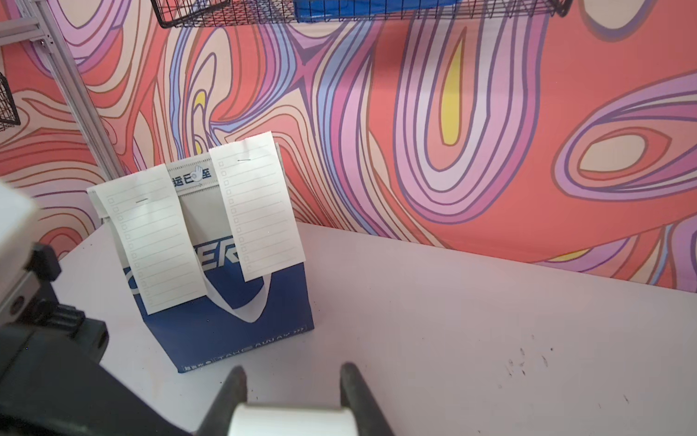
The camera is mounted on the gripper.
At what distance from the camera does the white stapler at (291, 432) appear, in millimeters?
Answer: 73 millimeters, roughly.
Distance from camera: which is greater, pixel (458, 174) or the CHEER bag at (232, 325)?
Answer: Pixel (458, 174) is the farther one.
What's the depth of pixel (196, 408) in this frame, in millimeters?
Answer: Its depth is about 381 millimeters.
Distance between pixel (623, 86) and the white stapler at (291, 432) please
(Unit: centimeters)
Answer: That's roughly 52.1 centimeters.
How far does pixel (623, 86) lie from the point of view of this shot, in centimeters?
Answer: That's 42.4 centimeters.
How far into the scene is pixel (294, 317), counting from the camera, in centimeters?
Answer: Approximately 43.3 centimeters.
